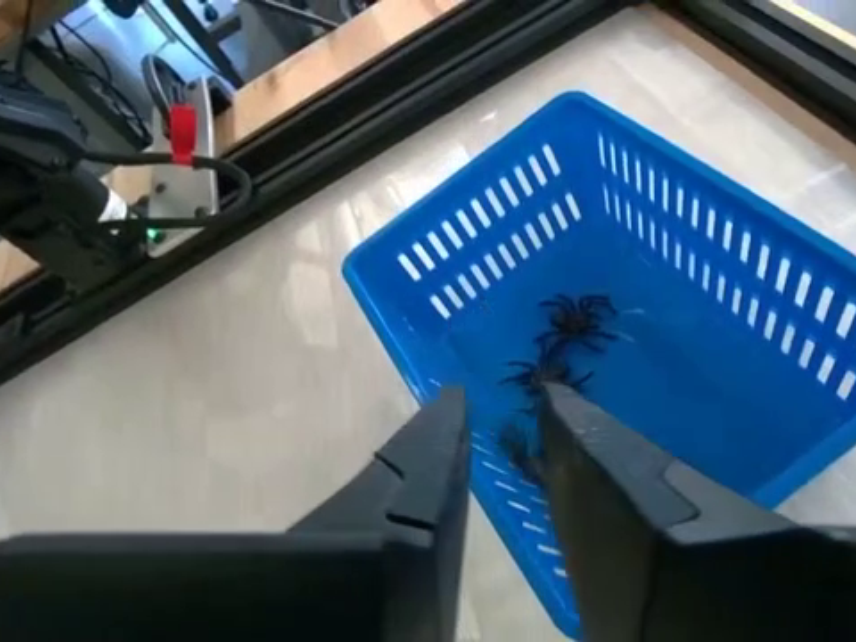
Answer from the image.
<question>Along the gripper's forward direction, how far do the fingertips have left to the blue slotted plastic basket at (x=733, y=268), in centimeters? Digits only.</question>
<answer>8.7</answer>
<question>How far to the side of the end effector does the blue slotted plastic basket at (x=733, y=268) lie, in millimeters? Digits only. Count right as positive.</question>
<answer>77</answer>
